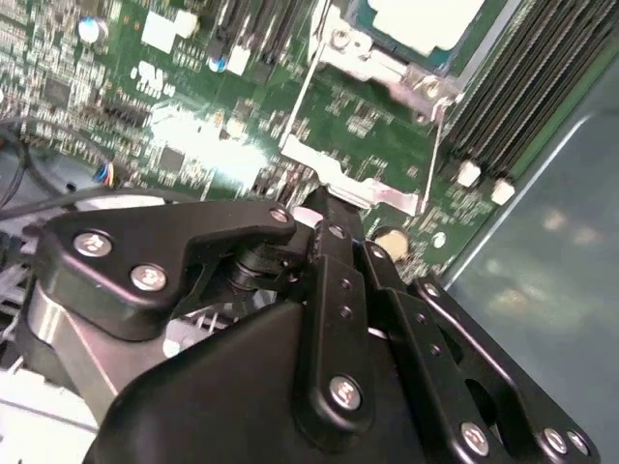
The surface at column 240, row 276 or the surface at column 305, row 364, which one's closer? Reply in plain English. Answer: Going with the surface at column 305, row 364.
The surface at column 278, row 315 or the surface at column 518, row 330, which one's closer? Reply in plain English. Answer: Going with the surface at column 278, row 315.
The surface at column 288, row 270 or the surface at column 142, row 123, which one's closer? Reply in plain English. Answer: Going with the surface at column 288, row 270.
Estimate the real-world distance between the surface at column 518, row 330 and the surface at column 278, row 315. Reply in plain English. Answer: My estimate is 14.8 cm.
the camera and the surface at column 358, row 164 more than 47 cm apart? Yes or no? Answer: No
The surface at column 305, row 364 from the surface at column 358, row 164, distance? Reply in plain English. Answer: Straight line: 14.0 cm.
